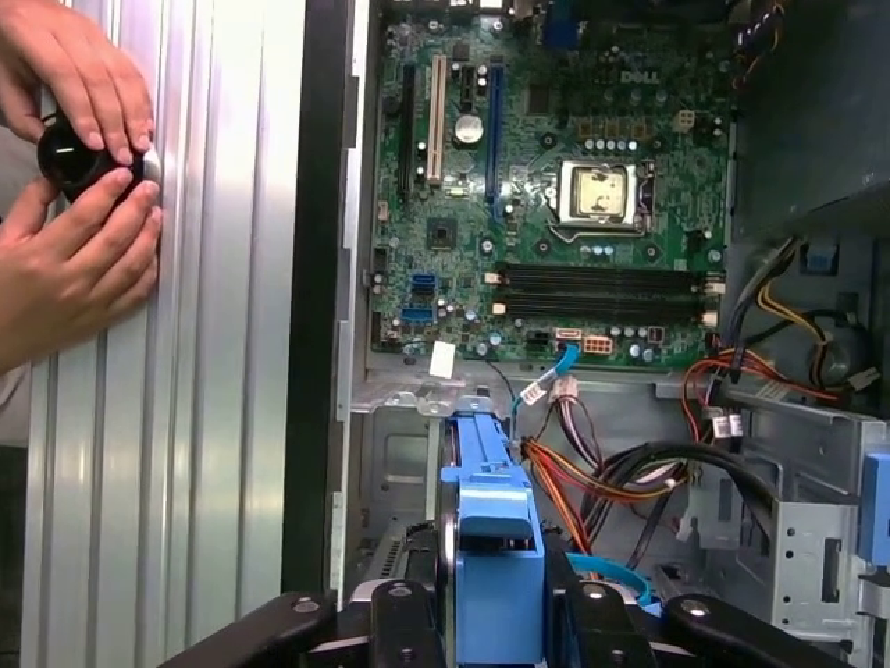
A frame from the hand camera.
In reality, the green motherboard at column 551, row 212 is 244 millimeters wide.
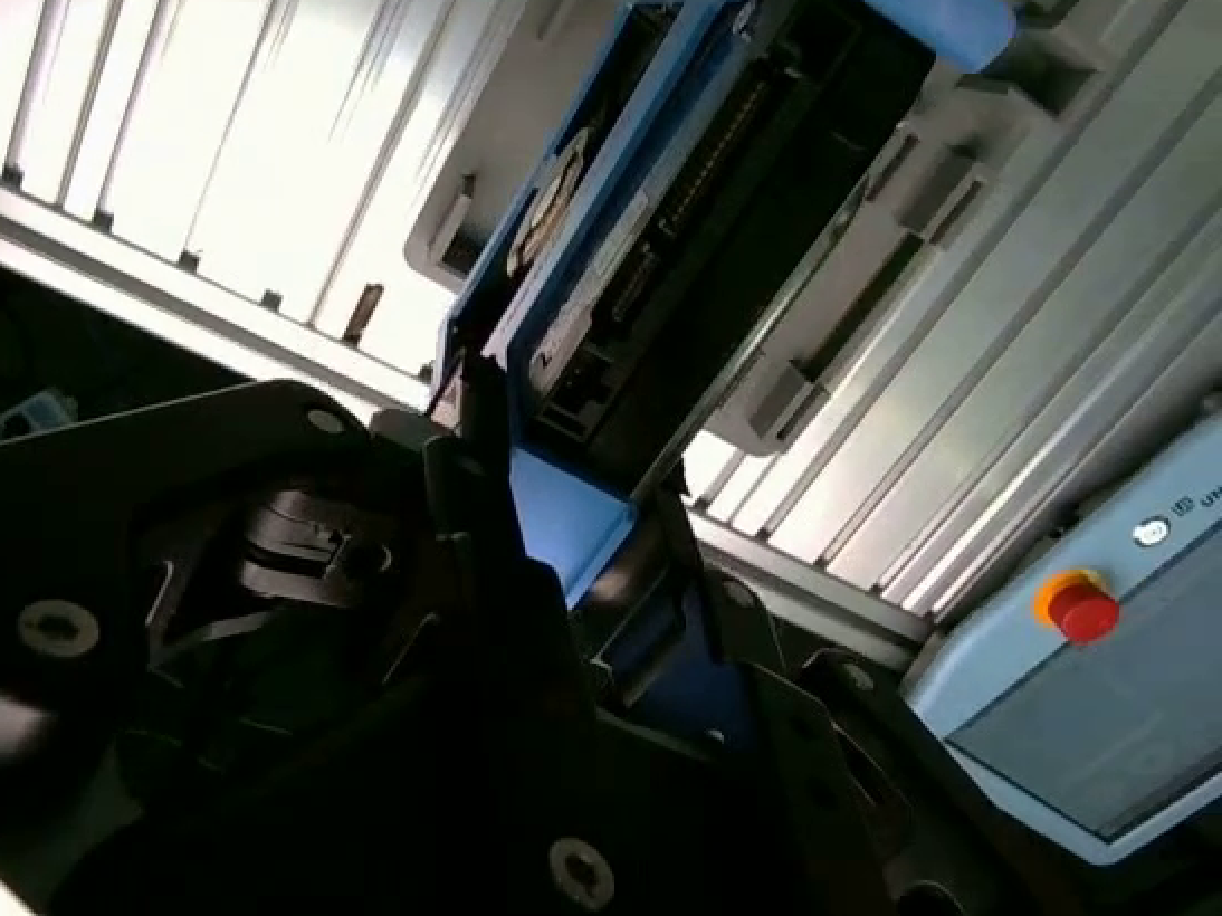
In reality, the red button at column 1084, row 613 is 30 millimeters wide.
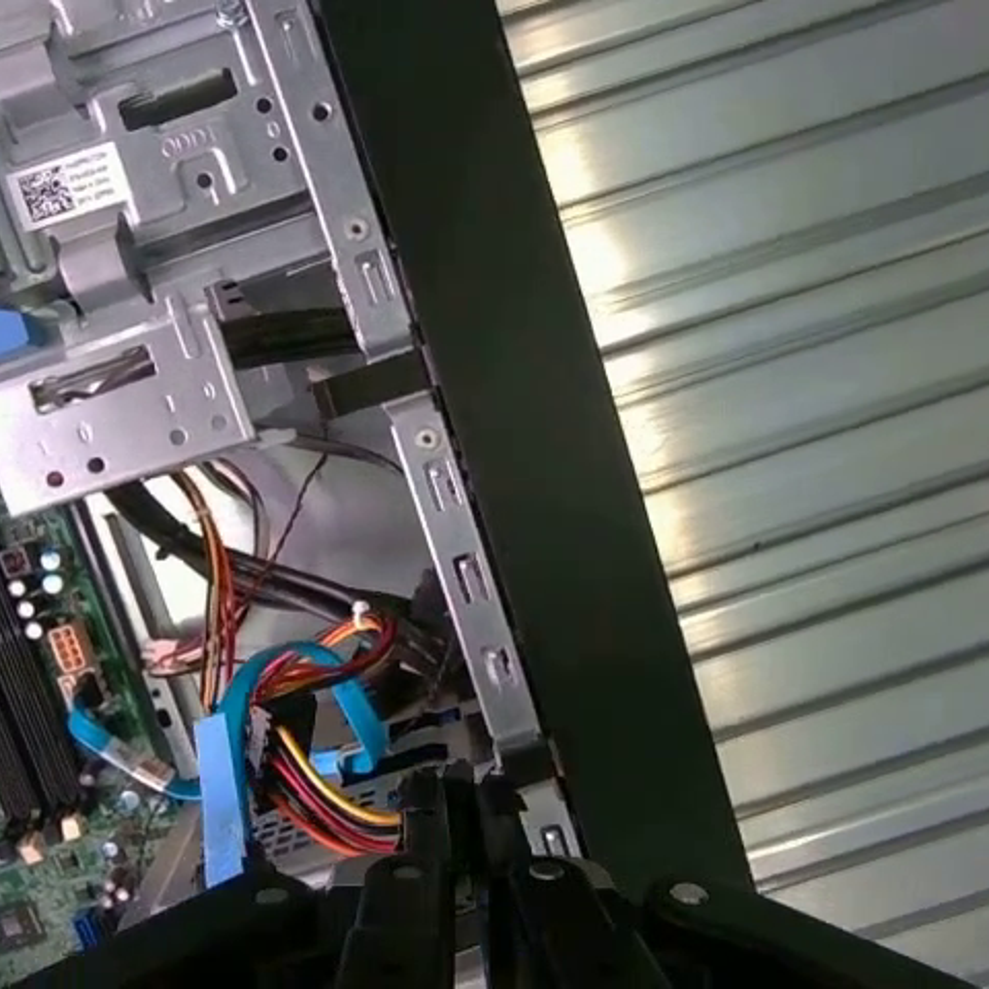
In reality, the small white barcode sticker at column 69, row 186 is 13 millimeters wide.
